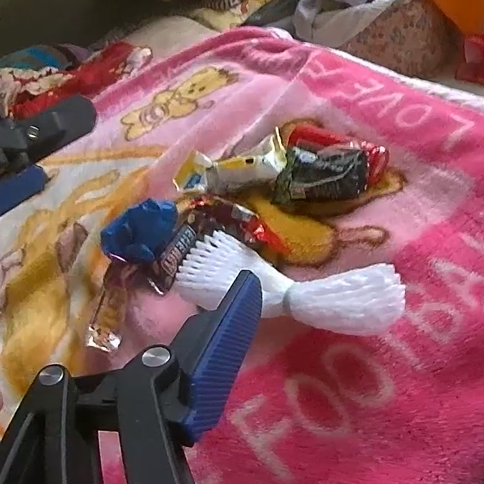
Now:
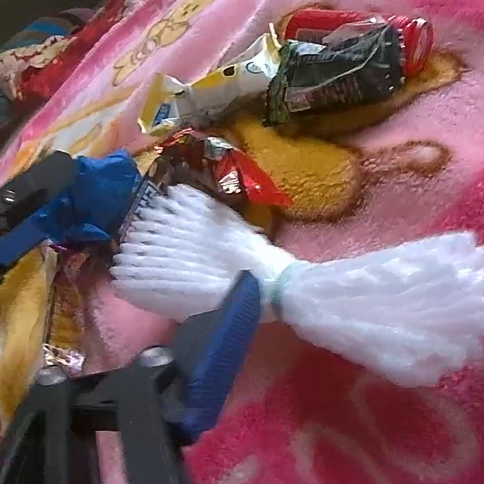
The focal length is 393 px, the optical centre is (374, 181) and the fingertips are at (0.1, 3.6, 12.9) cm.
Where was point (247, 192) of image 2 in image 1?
[264, 243]
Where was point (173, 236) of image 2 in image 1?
[217, 260]
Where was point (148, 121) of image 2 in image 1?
[181, 183]
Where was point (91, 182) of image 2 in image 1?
[154, 217]
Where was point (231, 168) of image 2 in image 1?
[257, 227]
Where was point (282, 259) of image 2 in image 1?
[288, 280]
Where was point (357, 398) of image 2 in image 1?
[327, 359]
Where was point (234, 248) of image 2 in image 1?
[260, 270]
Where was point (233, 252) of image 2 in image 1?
[259, 272]
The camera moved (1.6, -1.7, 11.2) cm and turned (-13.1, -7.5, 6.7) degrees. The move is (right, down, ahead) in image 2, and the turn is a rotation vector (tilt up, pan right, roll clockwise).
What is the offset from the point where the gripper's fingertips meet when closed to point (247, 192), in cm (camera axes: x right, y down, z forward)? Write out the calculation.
In image 1: (264, 243)
Lens distortion: small
Without the rotation = (264, 243) rotated by (13.1, 7.5, -6.7) degrees = (321, 161)
Disparity in x = 321 − 247 = 74 px
Pixels from centre = 321 − 374 = -53 px
Depth = (focal length × move right − pixels from centre × move ahead) ÷ disparity = (393 × 1.6 − (-53) × 11.2) ÷ 74 = (628.8 − (-593.6)) ÷ 74 = 1222.4 ÷ 74 = 16.5 cm
Right of the camera ≈ -5.5 cm
Down from the camera ≈ 0.5 cm
Offset = (right, down, depth) − fingertips = (-5.5, 0.5, 16.5) − (0.1, 3.6, 12.9) = (-5.6, -3.1, 3.6) cm
Between the fingers? no
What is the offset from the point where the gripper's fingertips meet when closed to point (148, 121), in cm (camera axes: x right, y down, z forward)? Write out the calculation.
In image 1: (181, 183)
Lens distortion: too large to triangulate
Depth ≈ 22.7 cm
Right of the camera ≈ -15.0 cm
Down from the camera ≈ -4.0 cm
Offset = (right, down, depth) − fingertips = (-15.0, -4.0, 22.7) − (0.1, 3.6, 12.9) = (-15.1, -7.6, 9.8) cm
Between the fingers? no
